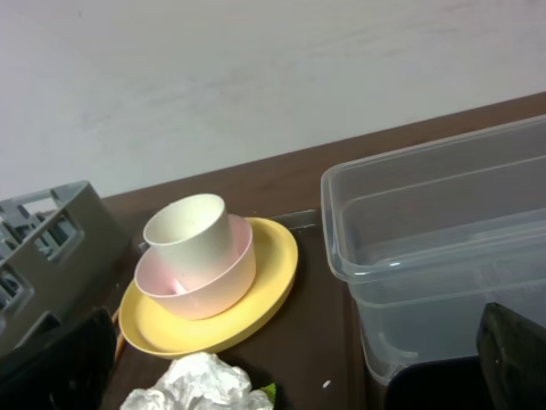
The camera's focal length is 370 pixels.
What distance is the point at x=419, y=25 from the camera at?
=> 50.9 cm from the camera.
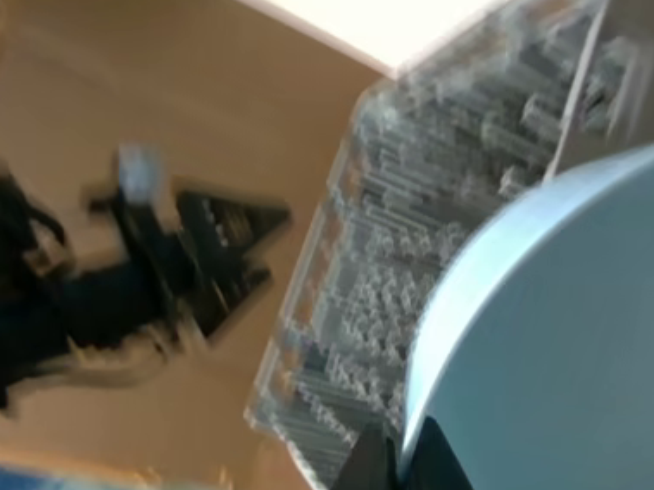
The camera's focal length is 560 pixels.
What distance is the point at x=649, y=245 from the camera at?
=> 12.0 cm from the camera.
